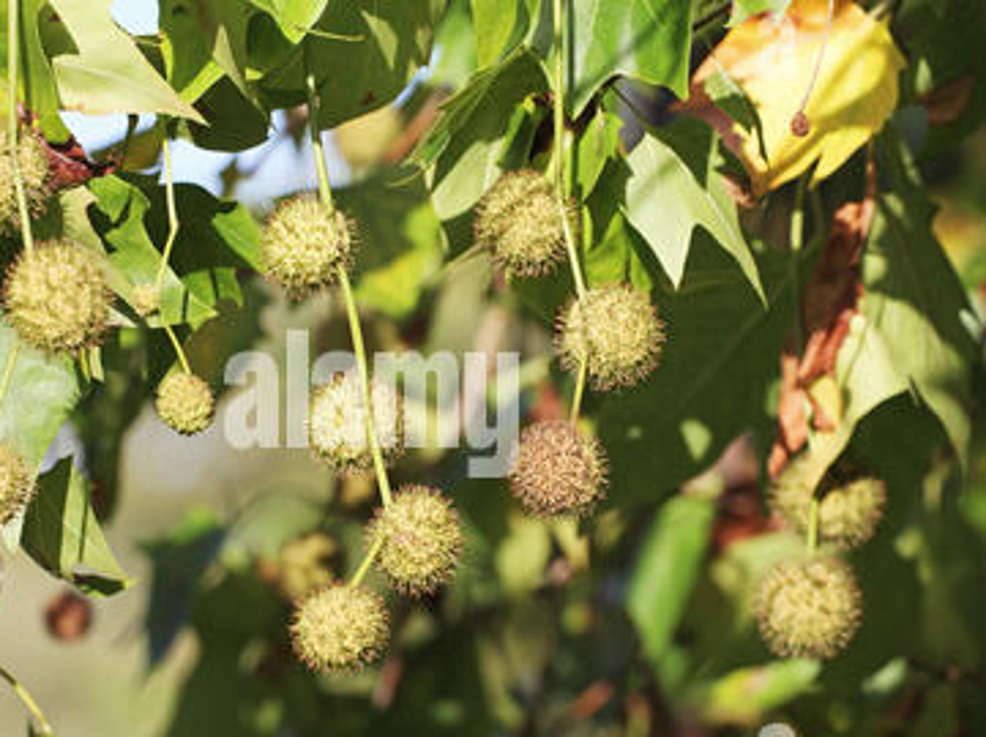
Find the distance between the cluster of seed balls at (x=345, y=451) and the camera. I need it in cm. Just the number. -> 60
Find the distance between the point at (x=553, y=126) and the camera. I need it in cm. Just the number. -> 63
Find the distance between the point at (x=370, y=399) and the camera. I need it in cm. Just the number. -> 60
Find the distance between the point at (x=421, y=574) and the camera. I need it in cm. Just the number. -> 59
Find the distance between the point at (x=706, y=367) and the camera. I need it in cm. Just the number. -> 77
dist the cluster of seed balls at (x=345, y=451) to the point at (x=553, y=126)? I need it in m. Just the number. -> 0.11
